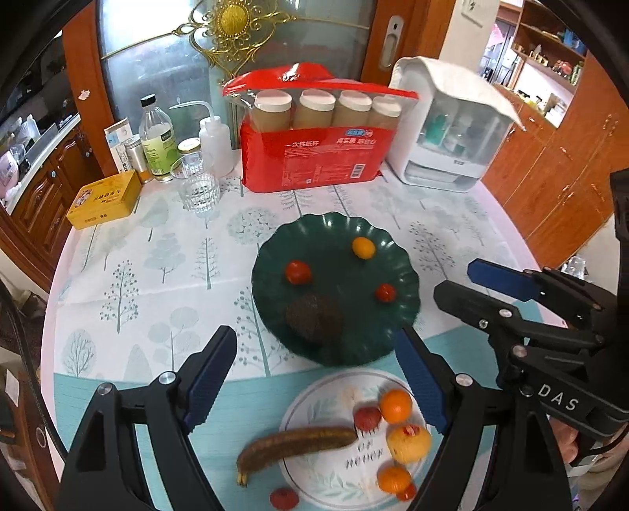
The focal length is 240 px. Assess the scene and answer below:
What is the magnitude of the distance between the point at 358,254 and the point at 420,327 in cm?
14.8

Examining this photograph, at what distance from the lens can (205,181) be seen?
14.59 inches

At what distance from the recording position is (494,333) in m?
0.086

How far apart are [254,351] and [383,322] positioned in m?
0.180

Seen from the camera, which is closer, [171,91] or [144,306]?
[144,306]

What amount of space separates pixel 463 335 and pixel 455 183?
0.394 m

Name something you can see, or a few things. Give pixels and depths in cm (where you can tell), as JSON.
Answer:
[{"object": "white countertop box", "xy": [451, 130], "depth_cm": 39.9}, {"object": "drinking glass", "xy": [197, 184]}, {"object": "yellow tin", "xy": [103, 200]}, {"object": "pale tree-print cloth", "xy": [157, 256], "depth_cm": 34.3}]

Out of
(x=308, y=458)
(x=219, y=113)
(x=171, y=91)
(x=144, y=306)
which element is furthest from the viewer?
(x=219, y=113)

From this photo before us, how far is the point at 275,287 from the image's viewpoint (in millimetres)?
326

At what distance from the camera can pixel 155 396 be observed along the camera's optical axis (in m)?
0.061

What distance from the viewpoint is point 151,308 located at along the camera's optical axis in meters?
0.297

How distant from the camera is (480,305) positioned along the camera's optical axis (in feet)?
0.328

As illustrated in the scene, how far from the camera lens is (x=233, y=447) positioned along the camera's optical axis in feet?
0.720

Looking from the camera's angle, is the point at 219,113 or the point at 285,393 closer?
the point at 285,393

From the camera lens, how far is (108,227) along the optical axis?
0.360 meters

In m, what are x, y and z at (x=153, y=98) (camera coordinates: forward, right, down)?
(0.298, -0.300, -0.316)

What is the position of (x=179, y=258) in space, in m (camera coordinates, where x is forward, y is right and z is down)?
(0.347, -0.214, -0.012)

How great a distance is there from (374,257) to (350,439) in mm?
269
